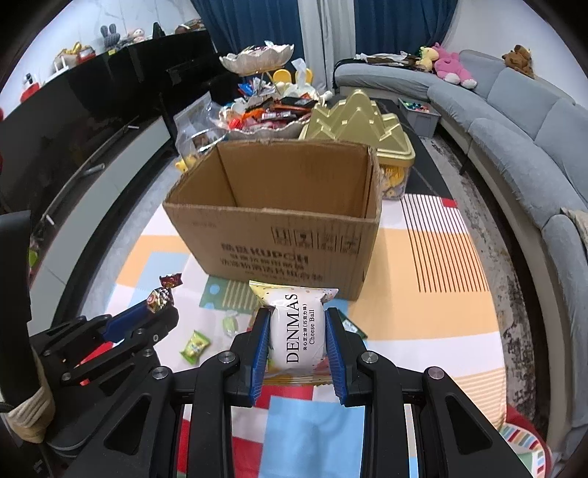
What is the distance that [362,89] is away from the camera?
4.573 ft

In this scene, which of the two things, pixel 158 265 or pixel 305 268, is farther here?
pixel 158 265

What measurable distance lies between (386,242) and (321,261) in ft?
0.57

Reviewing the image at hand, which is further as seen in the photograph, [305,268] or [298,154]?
[298,154]

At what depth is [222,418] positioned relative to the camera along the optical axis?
4.7cm

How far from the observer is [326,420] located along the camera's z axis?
0.21m

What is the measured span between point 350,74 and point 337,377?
1936 millimetres

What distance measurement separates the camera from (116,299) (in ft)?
1.10

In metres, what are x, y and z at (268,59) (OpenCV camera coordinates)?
(-0.069, -0.462, 0.389)

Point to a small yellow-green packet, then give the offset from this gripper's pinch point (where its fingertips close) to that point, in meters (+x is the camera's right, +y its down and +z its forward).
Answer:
(194, 346), offset (-0.140, 0.090, 0.137)

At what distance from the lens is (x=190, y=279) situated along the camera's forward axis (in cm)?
34.6

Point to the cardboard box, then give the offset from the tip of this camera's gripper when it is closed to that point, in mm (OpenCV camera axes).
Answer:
(279,239), offset (-19, -49, 86)

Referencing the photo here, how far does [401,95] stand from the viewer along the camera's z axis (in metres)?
1.33

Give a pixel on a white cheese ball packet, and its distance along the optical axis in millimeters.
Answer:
[297, 332], 101 millimeters

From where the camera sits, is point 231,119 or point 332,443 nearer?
point 332,443

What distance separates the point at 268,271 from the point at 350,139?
0.25 m

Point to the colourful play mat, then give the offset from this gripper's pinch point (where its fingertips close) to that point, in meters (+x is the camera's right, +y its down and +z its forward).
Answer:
(434, 257), offset (0.221, -0.029, 0.192)

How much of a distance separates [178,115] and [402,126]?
2.199 feet

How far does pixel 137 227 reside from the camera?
109.3cm

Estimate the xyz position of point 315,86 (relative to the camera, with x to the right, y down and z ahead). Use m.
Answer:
(0.193, -1.815, 1.975)

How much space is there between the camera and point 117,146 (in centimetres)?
106.1
